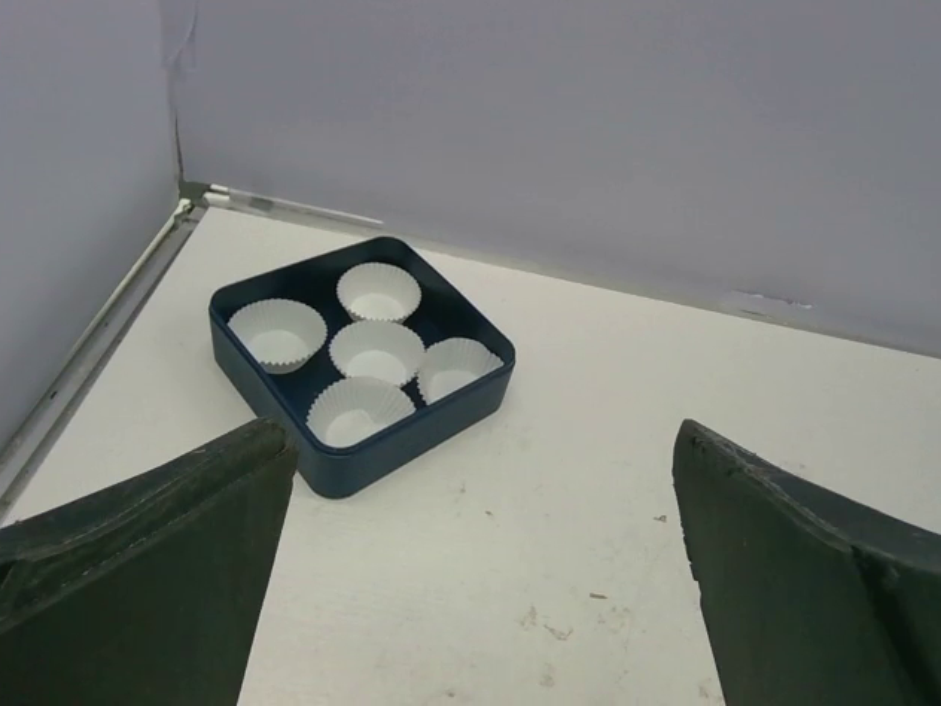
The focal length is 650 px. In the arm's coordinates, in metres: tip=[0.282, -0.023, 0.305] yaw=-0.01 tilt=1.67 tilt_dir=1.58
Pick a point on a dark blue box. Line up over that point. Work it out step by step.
Dark blue box: pixel (337, 468)
Going straight down, the gripper lands: below the image
Gap right in the image ≈ -0.047 m
Gap up in the image ≈ 0.163 m
Image right, in the arm's axes = (cos(yaw), sin(yaw)) = (cos(-0.01), sin(-0.01)) = (1.000, -0.010)
Image up, in the arm's axes = (-sin(yaw), cos(yaw)) = (0.010, 1.000)
Move = gap right × image right + gap up × image up = -0.047 × (1.000, -0.010) + 0.163 × (0.010, 1.000) = (-0.045, 0.163) m
Target = tip + move = (0.282, -0.023) + (-0.045, 0.163) = (0.237, 0.140) m
Distance to move = √((-0.045)² + 0.163²) = 0.169 m
Lined up to begin with (within 0.02 m)? 0.169 ≥ 0.02, so no
